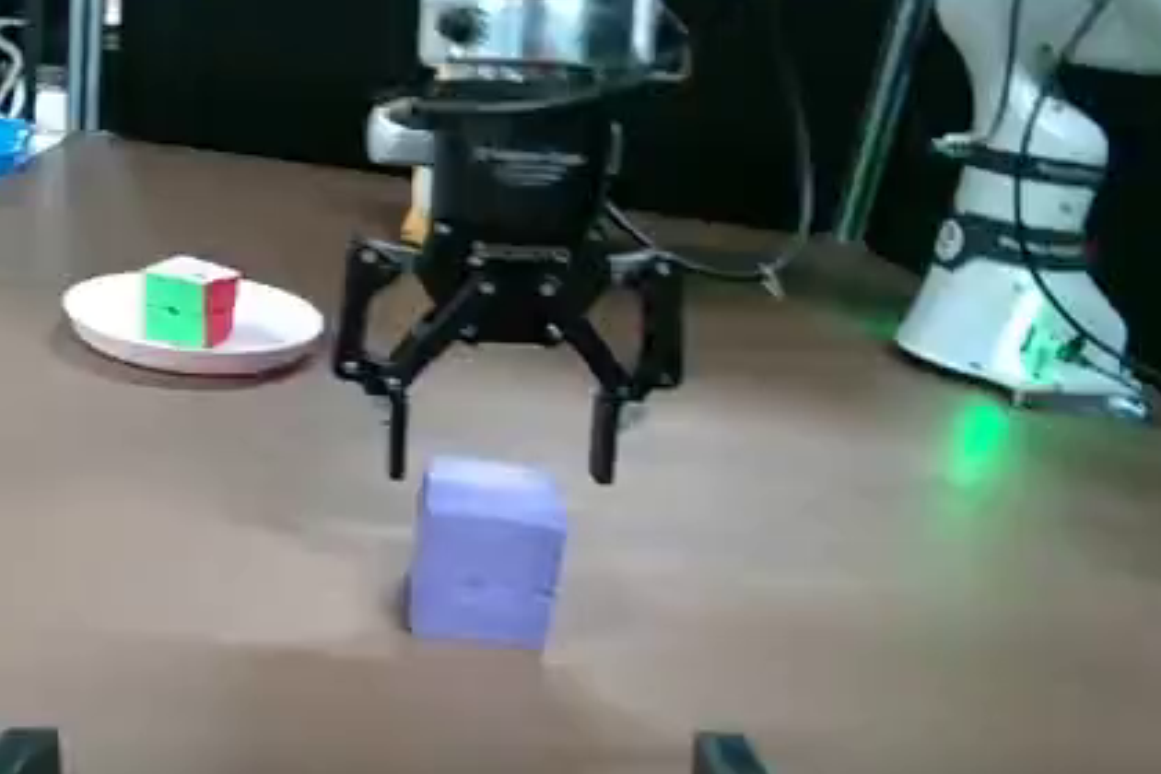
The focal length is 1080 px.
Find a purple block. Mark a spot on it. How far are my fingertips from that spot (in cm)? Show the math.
Where the fingertips would meet: pixel (382, 747), depth ≈ 15.6 cm
Purple block: pixel (493, 523), depth ≈ 44.4 cm
Forward = object depth − fingertip depth = 44.4 − 15.6 = 28.8 cm
Right of the fingertips ≈ 3.1 cm
Down from the fingertips ≈ 0.1 cm
Straight-line distance = √(forward² + right² + down²) = √(28.8² + 3.1² + 0.1²) = 29.0 cm
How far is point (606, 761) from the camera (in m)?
0.41
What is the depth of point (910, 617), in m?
0.55
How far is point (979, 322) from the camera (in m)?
0.97
